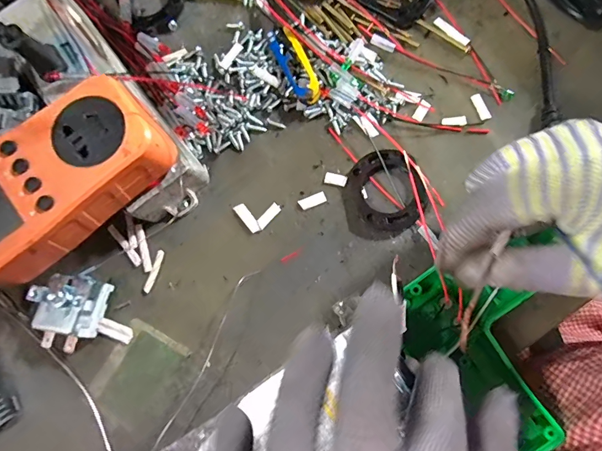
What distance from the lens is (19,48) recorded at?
0.275m

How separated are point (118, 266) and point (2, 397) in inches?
4.16

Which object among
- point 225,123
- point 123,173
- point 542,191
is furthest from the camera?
point 225,123

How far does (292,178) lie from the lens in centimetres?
28.8

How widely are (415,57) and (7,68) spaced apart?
0.274m

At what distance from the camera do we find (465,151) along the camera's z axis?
0.263m

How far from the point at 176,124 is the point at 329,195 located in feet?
0.392

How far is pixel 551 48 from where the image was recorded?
268 millimetres

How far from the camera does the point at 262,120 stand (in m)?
0.298

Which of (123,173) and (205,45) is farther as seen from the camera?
(205,45)

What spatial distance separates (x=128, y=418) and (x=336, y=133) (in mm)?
236

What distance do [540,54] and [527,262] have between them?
7.36 inches

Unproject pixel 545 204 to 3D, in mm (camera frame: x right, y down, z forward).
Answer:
(101, -9, 147)

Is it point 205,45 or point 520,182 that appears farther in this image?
point 205,45

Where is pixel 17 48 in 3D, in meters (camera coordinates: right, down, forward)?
(-0.169, -0.108, 0.275)

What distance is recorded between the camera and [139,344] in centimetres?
28.4

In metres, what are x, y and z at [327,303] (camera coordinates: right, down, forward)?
(0.019, 0.052, 0.261)

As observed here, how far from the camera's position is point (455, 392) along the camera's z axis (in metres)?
0.162

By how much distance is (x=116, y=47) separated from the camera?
1.068 feet

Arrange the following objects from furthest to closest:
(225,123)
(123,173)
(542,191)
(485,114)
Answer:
(225,123)
(485,114)
(123,173)
(542,191)

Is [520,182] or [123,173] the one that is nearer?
[520,182]

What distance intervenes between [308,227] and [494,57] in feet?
0.618

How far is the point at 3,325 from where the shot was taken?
305 millimetres
